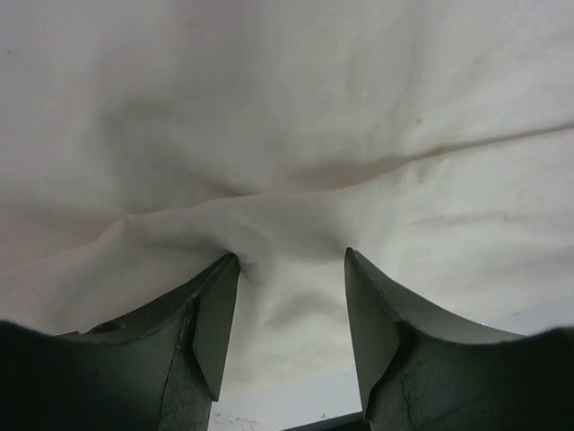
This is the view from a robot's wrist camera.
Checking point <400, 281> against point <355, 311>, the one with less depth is point <355, 311>.
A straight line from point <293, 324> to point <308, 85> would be 4.5 in long.
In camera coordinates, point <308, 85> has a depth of 4.8 in.
